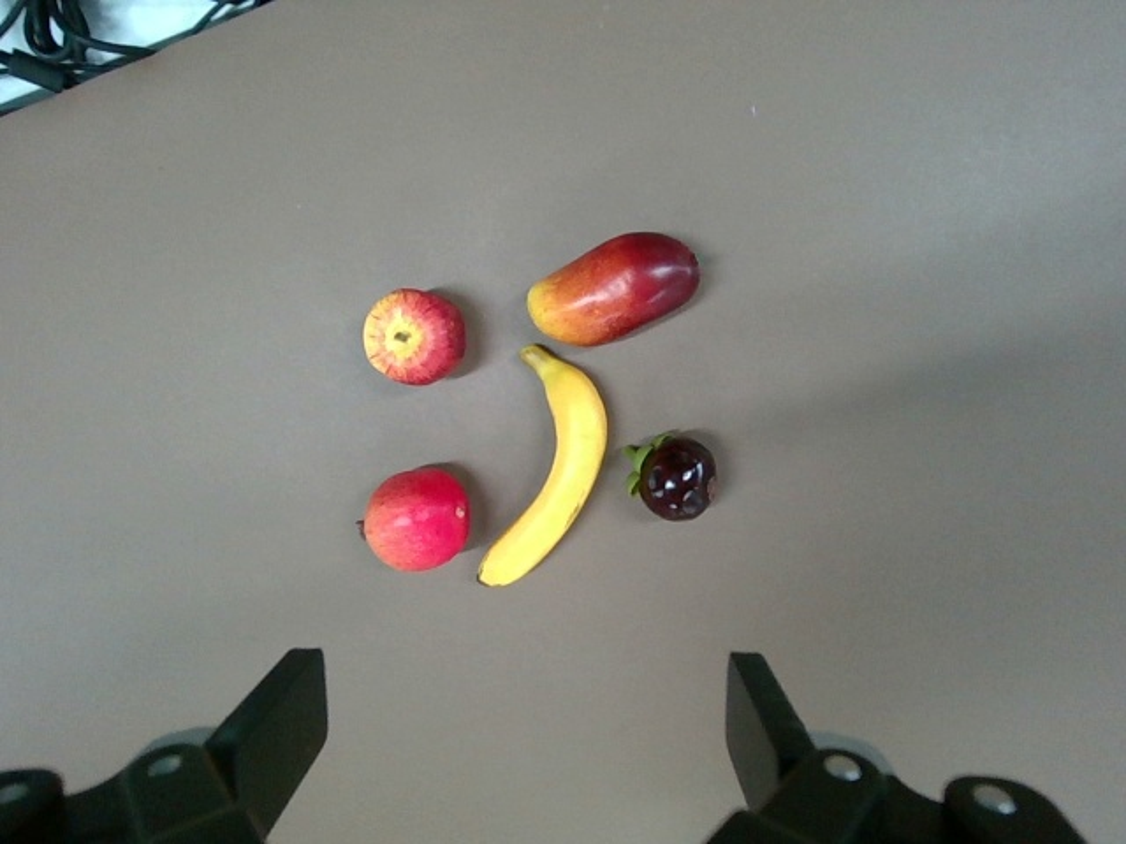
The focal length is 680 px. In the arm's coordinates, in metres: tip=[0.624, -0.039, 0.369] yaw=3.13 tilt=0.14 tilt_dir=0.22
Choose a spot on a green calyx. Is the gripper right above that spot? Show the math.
Green calyx: pixel (636, 452)
Where the gripper would land: (621, 451)
Gap right in the image: about 0.012 m
Gap up in the image: about 0.001 m
Image right, in the arm's axes = (cos(yaw), sin(yaw)) = (cos(3.13), sin(3.13)) = (-1.000, 0.012)
Image up, in the arm's axes = (-sin(yaw), cos(yaw)) = (-0.012, -1.000)
Move = gap right * image right + gap up * image up = 0.012 * (-1.000, 0.012) + 0.001 * (-0.012, -1.000) = (-0.012, -0.001) m
Goal = tip + move = (0.624, -0.039) + (-0.012, -0.001) = (0.612, -0.040) m
Length of the move = sqrt((-0.012)^2 + (-0.001)^2) = 0.012 m
Lined up (within 0.02 m)? 0.012 < 0.02, so yes
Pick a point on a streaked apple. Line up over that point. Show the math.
Streaked apple: pixel (412, 329)
Where the gripper would land: (621, 451)
Gap right in the image: about -0.141 m
Gap up in the image: about 0.096 m
Image right, in the arm's axes = (cos(yaw), sin(yaw)) = (cos(3.13), sin(3.13)) = (-1.000, 0.012)
Image up, in the arm's axes = (-sin(yaw), cos(yaw)) = (-0.012, -1.000)
Move = gap right * image right + gap up * image up = -0.141 * (-1.000, 0.012) + 0.096 * (-0.012, -1.000) = (0.140, -0.098) m
Goal = tip + move = (0.624, -0.039) + (0.140, -0.098) = (0.764, -0.137) m
Length of the move = sqrt(0.140^2 + (-0.098)^2) = 0.171 m
Lined up to begin with (within 0.02 m)? 0.171 >= 0.02, so no
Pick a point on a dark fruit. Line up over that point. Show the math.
Dark fruit: pixel (674, 466)
Where the gripper would land: (621, 451)
Gap right in the image: about 0.040 m
Gap up in the image: about -0.004 m
Image right, in the arm's axes = (cos(yaw), sin(yaw)) = (cos(3.13), sin(3.13)) = (-1.000, 0.012)
Image up, in the arm's axes = (-sin(yaw), cos(yaw)) = (-0.012, -1.000)
Move = gap right * image right + gap up * image up = 0.040 * (-1.000, 0.012) + (-0.004) * (-0.012, -1.000) = (-0.040, 0.004) m
Goal = tip + move = (0.624, -0.039) + (-0.040, 0.004) = (0.584, -0.035) m
Length of the move = sqrt((-0.040)^2 + 0.004^2) = 0.040 m
Lined up to begin with (within 0.02 m)? 0.040 >= 0.02, so no
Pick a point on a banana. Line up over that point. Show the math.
Banana: pixel (576, 405)
Where the gripper would land: (621, 451)
Gap right in the image: about -0.030 m
Gap up in the image: about 0.040 m
Image right, in the arm's axes = (cos(yaw), sin(yaw)) = (cos(3.13), sin(3.13)) = (-1.000, 0.012)
Image up, in the arm's axes = (-sin(yaw), cos(yaw)) = (-0.012, -1.000)
Move = gap right * image right + gap up * image up = -0.030 * (-1.000, 0.012) + 0.040 * (-0.012, -1.000) = (0.030, -0.040) m
Goal = tip + move = (0.624, -0.039) + (0.030, -0.040) = (0.654, -0.079) m
Length of the move = sqrt(0.030^2 + (-0.040)^2) = 0.050 m
Lined up to begin with (within 0.02 m)? 0.050 >= 0.02, so no
